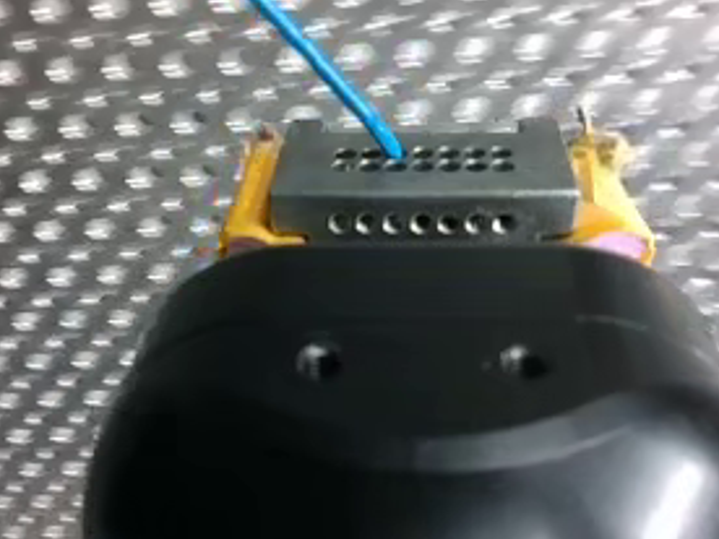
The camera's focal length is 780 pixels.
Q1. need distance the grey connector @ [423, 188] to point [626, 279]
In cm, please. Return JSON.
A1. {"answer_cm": 4.1}

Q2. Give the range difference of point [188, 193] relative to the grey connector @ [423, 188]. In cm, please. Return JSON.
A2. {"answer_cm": 17.7}

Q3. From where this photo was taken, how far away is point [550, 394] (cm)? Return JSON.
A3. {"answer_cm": 7.3}

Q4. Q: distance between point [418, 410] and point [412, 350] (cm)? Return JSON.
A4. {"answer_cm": 0.8}

